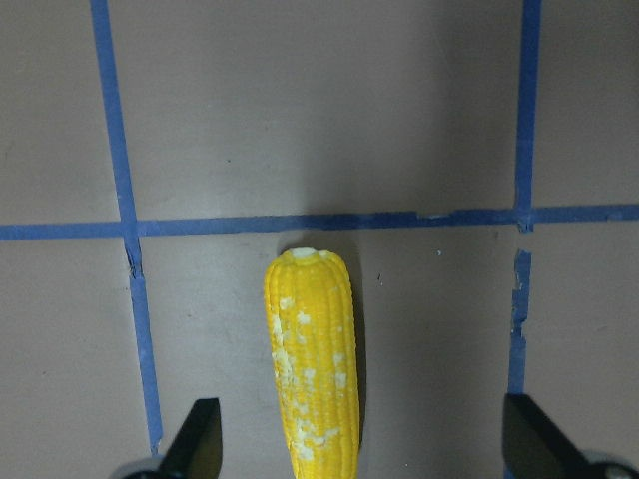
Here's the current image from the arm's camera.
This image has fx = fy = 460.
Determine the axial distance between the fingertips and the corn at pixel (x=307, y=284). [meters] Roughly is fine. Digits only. 0.09
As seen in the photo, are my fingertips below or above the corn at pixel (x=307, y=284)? below
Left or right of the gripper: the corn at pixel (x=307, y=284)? left
